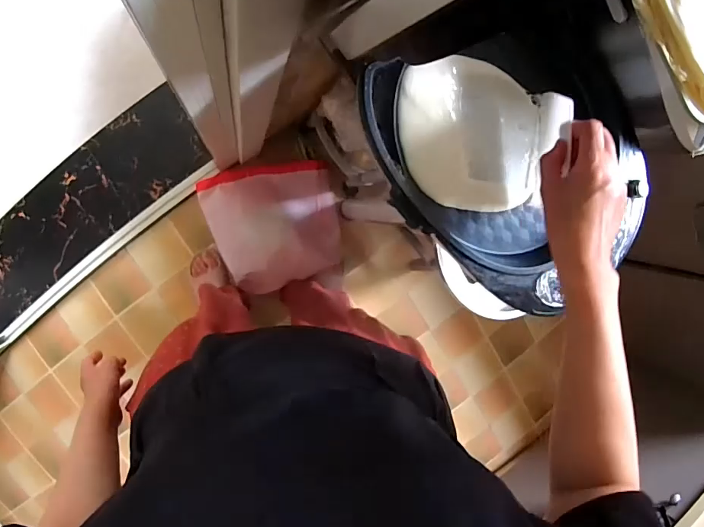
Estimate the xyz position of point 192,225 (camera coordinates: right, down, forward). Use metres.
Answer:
(-0.431, -0.104, 1.216)

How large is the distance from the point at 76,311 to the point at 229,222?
1.707 feet

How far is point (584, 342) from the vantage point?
14.07 inches

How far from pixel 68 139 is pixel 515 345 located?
1.55m

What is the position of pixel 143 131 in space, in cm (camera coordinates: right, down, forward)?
(-58.9, -38.0, 120.5)

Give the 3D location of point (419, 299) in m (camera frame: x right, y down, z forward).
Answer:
(0.204, 0.108, 1.407)

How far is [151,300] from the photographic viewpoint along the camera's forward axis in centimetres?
120.6

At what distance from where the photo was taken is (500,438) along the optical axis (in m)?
1.60

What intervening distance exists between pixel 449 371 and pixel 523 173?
1.09 metres

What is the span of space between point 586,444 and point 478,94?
1.218ft

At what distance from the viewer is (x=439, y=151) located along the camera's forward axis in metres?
0.47

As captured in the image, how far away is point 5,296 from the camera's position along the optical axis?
109.1cm

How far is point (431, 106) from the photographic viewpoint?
0.47 metres

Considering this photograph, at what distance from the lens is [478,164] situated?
1.623 ft

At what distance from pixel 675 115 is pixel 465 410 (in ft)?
4.12

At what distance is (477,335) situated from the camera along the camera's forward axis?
150.9cm

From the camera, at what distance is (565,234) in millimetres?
380
